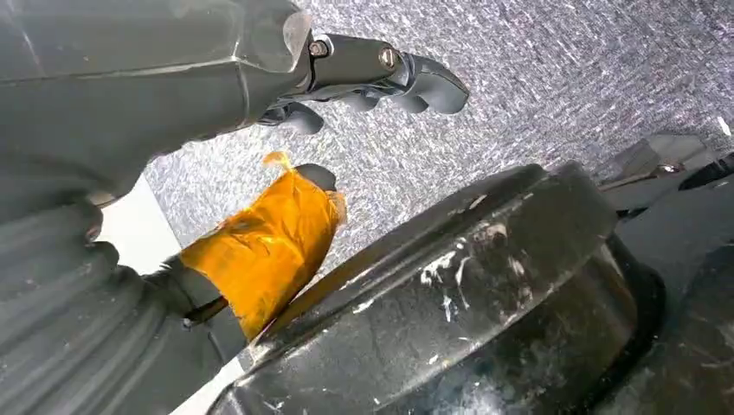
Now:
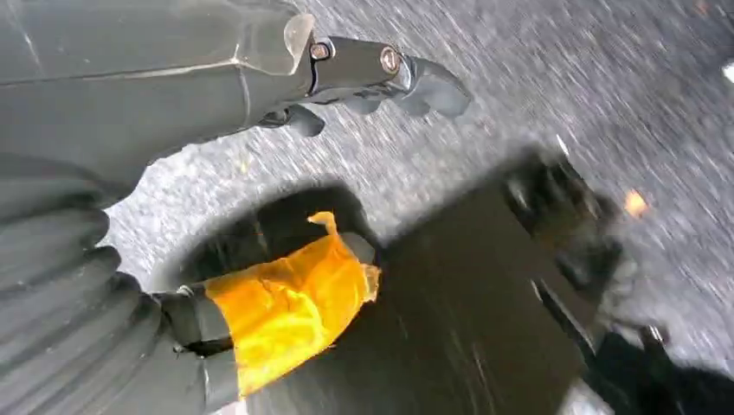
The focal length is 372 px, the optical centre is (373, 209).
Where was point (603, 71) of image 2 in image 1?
out of view
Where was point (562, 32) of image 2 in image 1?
out of view
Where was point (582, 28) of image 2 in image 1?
out of view
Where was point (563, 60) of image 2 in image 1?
out of view
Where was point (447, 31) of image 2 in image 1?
out of view
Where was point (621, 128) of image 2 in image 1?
out of view
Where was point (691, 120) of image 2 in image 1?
out of view
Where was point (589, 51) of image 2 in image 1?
out of view
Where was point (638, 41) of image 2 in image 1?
out of view
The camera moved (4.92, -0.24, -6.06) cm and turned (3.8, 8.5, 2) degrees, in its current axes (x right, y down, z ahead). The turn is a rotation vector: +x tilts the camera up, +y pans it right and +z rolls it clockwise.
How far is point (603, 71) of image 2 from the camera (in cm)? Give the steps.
Match in image 1: out of view, so can't triangulate
Estimated depth ≈ 50.1 cm
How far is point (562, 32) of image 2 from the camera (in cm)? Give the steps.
Match in image 1: out of view, so can't triangulate
Estimated depth ≈ 51.3 cm
